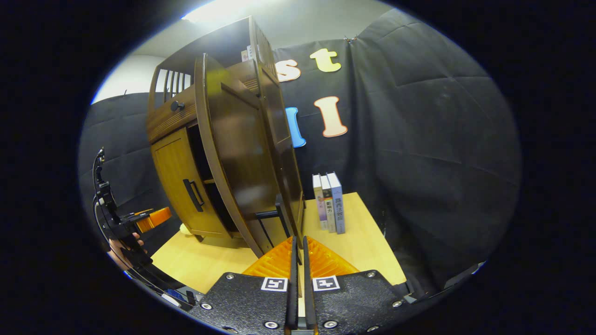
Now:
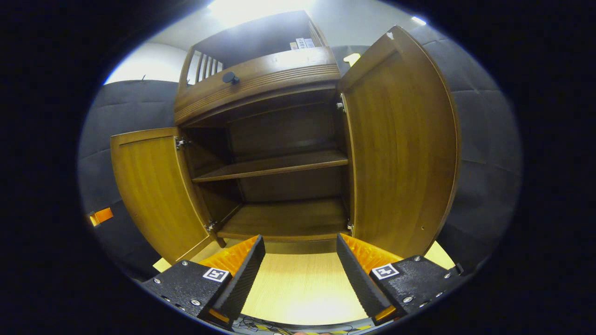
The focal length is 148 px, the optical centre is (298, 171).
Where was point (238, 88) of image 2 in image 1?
[185, 113]
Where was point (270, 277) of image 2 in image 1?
[230, 266]
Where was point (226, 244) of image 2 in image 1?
[202, 239]
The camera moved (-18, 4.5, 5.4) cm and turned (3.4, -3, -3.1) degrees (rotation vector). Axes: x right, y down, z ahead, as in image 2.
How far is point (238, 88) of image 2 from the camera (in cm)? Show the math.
Same point in image 1: (185, 113)
Lens distortion: too large to triangulate
Depth ≈ 33.0 cm
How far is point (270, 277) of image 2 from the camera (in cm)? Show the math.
Same point in image 1: (230, 266)
Lens distortion: too large to triangulate
Depth ≈ 37.2 cm
